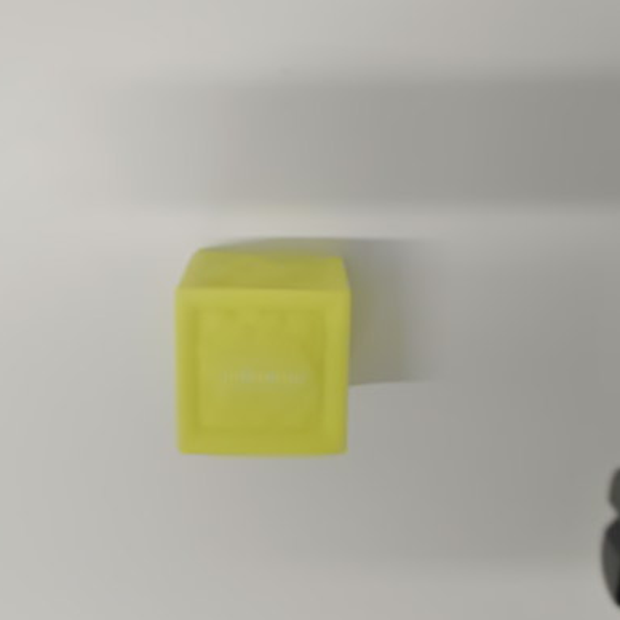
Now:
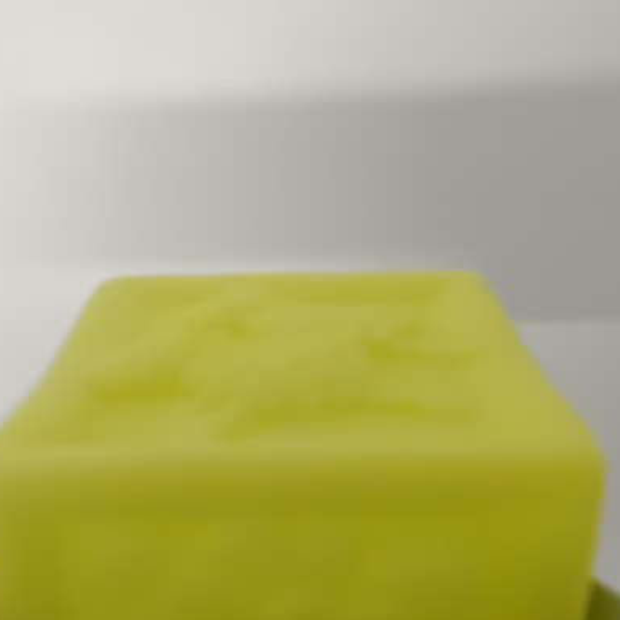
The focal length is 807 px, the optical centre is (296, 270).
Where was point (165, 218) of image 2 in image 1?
[173, 281]
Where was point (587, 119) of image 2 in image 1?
[470, 221]
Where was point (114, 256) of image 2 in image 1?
[135, 308]
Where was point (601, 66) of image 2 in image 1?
[479, 186]
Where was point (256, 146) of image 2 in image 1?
[240, 233]
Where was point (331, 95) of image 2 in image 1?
[293, 199]
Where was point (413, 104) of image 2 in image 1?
[350, 208]
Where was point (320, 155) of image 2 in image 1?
[285, 241]
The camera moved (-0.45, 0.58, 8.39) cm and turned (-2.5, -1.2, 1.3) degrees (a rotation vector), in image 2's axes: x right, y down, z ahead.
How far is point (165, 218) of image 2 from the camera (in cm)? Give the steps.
Match in image 1: (173, 281)
Lens distortion: small
Without the rotation = (173, 281) rotated by (2.5, 1.2, -1.3) degrees = (190, 248)
Parallax in y = 248 − 218 = 30 px
Pixels from centre = 248 − 270 = -22 px
Depth = (focal length × move down − pixels from centre × move ahead) ÷ parallax = (807 × 0.58 − (-22) × 8.39) ÷ 30 = (468.06 − (-184.58)) ÷ 30 = 652.64 ÷ 30 = 21.8 cm
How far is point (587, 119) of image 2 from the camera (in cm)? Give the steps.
Match in image 1: (470, 221)
Lens distortion: small
Without the rotation = (470, 221) rotated by (2.5, 1.2, -1.3) degrees = (487, 181)
Parallax in x = 487 − 587 = -100 px
Pixels from centre = 487 − 296 = 191 px
Depth = (focal length × move right − pixels from centre × move ahead) ÷ parallax = (807 × (-0.45) − 191 × 8.39) ÷ (-100) = (-363.15 − 1602.49) ÷ (-100) = -1965.64 ÷ (-100) = 19.7 cm
